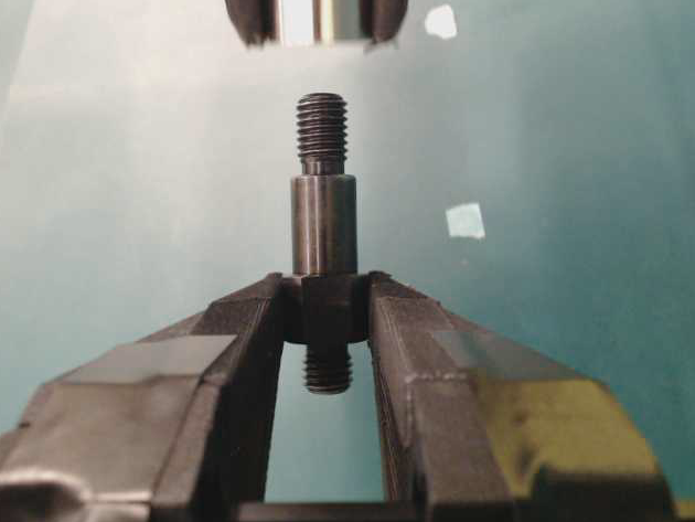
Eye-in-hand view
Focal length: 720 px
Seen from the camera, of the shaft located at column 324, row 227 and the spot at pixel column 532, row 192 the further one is the spot at pixel column 532, row 192.
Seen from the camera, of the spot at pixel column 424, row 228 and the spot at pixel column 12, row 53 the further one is the spot at pixel column 12, row 53.
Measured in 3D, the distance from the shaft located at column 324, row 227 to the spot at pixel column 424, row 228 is 4.2 cm.
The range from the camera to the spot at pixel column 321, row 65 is 20.4 cm.
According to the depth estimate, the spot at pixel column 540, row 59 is 18.8 cm from the camera.
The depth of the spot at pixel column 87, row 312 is 20.1 cm.
